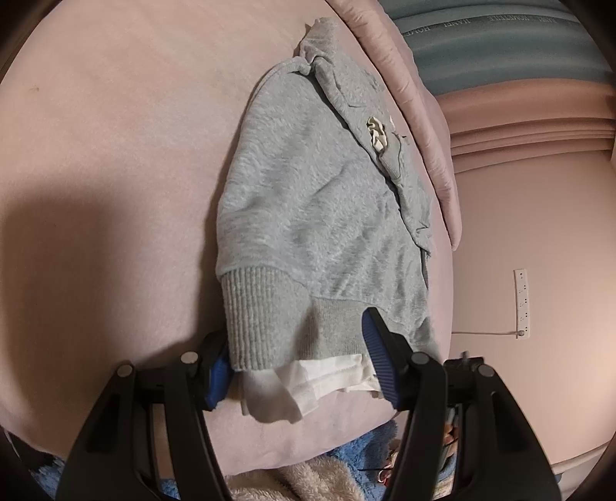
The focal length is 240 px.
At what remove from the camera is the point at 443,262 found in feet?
2.353

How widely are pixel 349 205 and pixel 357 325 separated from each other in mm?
97

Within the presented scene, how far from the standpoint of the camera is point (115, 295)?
0.220ft

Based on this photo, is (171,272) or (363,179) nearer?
(171,272)

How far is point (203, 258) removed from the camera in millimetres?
101

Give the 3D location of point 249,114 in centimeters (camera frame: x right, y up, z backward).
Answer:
(-3.6, 8.3, -12.3)

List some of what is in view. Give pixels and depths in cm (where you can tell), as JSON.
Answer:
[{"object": "grey fleece sweatshirt", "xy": [308, 200], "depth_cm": 15.3}, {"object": "pink bed sheet", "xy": [115, 154], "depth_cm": 6.8}, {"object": "teal headboard", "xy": [500, 42]}, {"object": "white power strip", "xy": [521, 304]}, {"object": "pink quilt", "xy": [408, 88], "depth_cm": 47.9}]

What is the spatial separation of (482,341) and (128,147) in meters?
1.533

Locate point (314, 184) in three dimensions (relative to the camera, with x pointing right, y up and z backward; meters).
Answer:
(0.003, 0.048, -0.161)

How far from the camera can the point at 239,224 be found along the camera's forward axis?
0.103 meters

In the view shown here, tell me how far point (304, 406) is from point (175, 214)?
11.1 cm

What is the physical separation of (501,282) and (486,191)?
0.671 metres

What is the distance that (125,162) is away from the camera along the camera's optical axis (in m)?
0.072

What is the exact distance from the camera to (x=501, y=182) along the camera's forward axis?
1.256m

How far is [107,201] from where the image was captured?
6.7 centimetres

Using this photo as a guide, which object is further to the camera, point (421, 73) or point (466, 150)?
point (466, 150)

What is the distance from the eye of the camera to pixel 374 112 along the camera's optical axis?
0.322m

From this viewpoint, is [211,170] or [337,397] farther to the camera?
[337,397]
